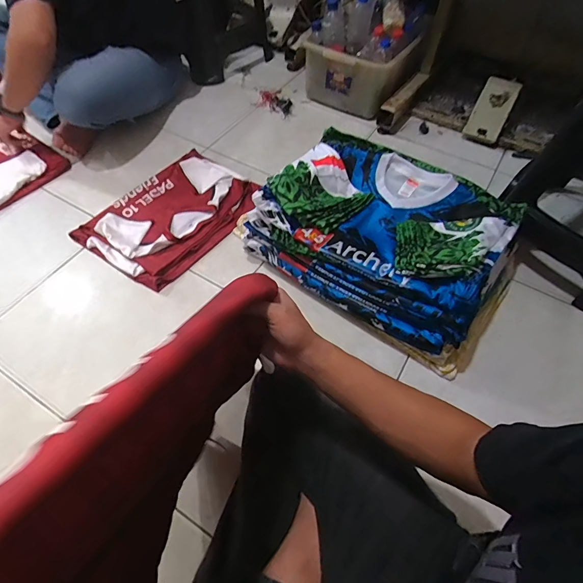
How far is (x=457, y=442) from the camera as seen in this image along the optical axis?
1.443 ft

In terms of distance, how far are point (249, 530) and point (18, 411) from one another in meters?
0.48

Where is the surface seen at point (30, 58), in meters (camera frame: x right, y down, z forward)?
(-0.582, -0.521, 0.842)

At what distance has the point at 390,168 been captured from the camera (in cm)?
83.7

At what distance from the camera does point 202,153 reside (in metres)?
1.12

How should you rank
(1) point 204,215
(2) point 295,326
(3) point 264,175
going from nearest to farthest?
(2) point 295,326
(1) point 204,215
(3) point 264,175

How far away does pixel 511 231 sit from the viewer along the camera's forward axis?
71.2 cm

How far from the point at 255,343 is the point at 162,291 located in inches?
17.60

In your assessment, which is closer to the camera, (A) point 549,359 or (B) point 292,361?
(B) point 292,361

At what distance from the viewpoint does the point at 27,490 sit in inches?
7.36

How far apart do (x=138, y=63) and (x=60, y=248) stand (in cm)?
61.7

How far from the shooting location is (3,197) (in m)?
0.97

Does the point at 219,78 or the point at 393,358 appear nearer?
the point at 393,358

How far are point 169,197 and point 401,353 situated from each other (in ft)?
2.35

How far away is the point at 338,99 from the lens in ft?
3.86

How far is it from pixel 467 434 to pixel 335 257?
0.41 meters

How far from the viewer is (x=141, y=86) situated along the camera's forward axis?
114.8 centimetres

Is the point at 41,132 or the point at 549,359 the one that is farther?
the point at 41,132

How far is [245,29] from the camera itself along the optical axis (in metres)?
1.41

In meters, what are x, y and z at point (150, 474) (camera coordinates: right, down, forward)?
(-0.202, 0.262, 0.538)

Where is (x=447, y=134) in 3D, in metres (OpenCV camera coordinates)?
(0.454, -0.455, 1.095)

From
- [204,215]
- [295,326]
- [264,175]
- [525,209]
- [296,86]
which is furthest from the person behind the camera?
[296,86]

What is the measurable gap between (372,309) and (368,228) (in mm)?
172
